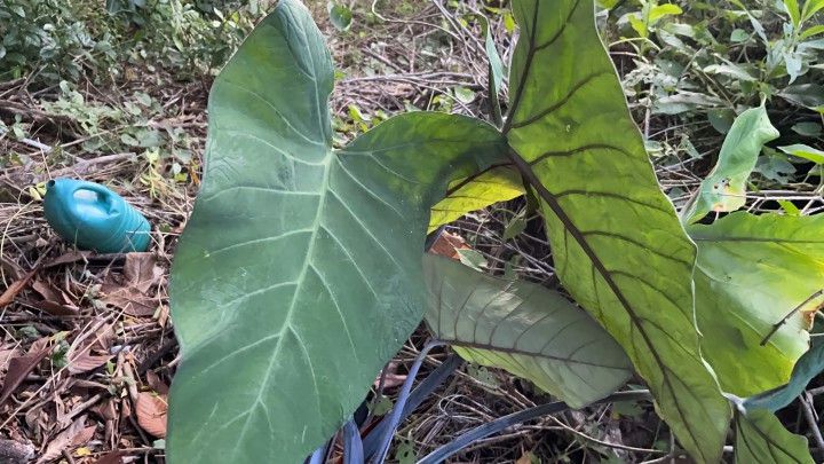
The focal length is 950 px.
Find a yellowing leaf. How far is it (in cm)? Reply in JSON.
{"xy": [733, 165], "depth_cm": 145.5}
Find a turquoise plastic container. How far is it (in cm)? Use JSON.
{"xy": [94, 217], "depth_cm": 208.6}
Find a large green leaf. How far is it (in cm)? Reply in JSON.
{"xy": [524, 332], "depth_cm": 139.8}
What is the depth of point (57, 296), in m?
2.069
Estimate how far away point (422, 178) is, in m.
1.279
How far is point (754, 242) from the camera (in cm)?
137.6
